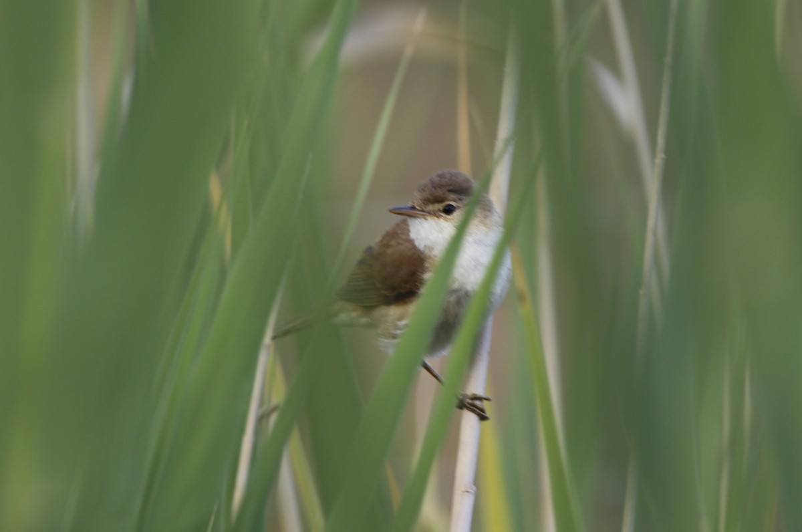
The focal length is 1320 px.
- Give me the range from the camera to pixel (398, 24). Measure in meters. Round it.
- 0.37 m.
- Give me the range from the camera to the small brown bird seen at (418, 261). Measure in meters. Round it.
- 0.41 m.
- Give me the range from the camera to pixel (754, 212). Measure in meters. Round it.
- 0.23 m.
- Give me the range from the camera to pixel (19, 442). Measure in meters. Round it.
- 0.22 m.
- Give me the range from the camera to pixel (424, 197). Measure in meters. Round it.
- 0.41 m.
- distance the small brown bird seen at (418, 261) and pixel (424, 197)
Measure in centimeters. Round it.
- 2 cm.
